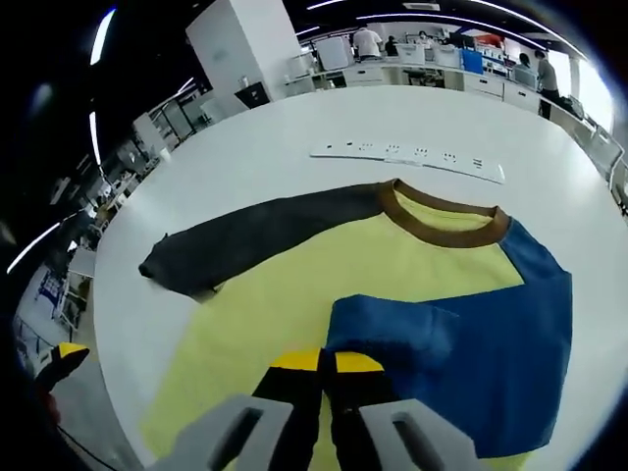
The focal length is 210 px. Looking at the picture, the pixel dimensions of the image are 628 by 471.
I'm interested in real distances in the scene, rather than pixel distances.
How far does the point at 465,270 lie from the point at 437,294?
34 mm

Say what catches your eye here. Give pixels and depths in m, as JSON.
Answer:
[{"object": "white power strip", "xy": [407, 155], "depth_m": 0.250}, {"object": "brown collar", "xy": [446, 214], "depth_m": 0.172}, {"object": "blue sleeve", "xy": [461, 334], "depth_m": 0.112}]

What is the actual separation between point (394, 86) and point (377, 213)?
687 millimetres

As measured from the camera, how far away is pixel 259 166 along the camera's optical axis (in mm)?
349

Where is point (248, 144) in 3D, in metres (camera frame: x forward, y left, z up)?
(0.459, 0.193, 0.279)

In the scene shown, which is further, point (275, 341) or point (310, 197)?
point (310, 197)

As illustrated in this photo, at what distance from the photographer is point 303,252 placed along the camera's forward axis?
19.4cm

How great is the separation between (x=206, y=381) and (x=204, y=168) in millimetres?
536

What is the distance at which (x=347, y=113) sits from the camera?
41.7cm

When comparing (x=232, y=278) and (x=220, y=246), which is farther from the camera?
(x=220, y=246)

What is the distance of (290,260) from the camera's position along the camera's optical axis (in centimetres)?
19.2

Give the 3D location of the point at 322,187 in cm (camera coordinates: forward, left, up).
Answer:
(25.1, 0.1, 8.1)

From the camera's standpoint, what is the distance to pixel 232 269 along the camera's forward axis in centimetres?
20.5

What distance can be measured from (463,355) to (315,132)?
17.14 inches

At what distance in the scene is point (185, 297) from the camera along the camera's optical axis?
8.19 inches

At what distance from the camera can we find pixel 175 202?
40.3 centimetres

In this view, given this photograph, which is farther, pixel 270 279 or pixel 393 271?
pixel 270 279

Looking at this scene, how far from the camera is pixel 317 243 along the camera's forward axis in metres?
0.195
